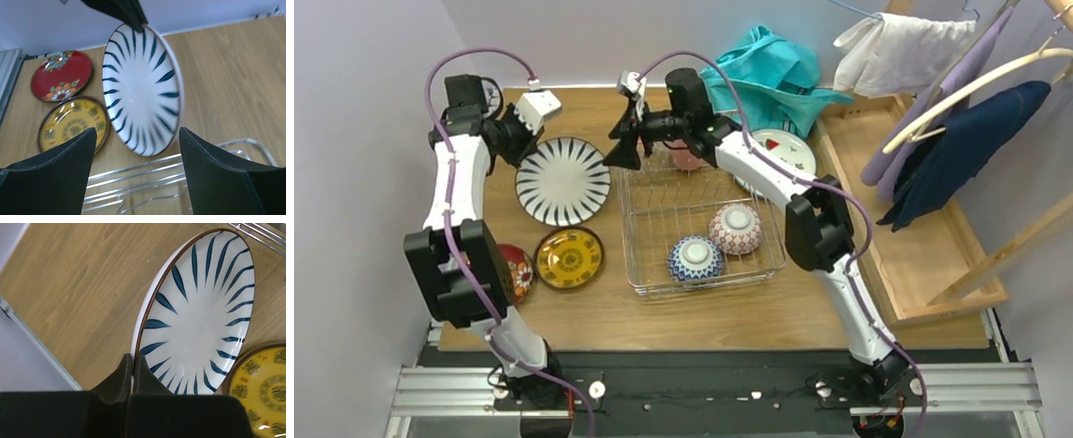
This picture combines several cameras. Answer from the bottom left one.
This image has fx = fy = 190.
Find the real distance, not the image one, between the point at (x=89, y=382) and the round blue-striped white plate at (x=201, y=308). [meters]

It's about 0.257 m.

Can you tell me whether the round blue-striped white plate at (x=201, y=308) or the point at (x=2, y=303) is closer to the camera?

Looks like the round blue-striped white plate at (x=201, y=308).

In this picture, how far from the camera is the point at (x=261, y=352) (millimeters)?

Close to 267 mm.

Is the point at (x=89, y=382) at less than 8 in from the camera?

no

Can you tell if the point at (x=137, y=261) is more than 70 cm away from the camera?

no

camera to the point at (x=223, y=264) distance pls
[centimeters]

Around 19.2 cm.

